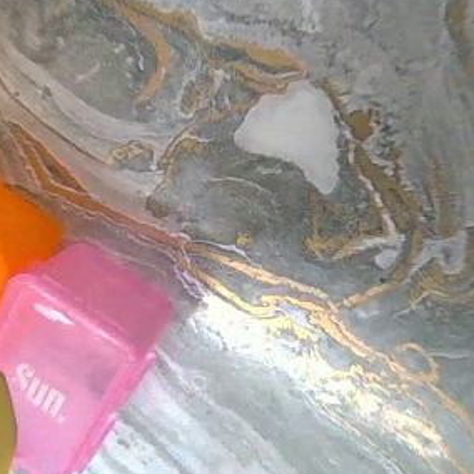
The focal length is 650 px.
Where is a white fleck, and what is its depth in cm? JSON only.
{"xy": [289, 126], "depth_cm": 12.4}
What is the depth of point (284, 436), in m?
0.14
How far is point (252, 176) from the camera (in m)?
0.13
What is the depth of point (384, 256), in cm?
12.4
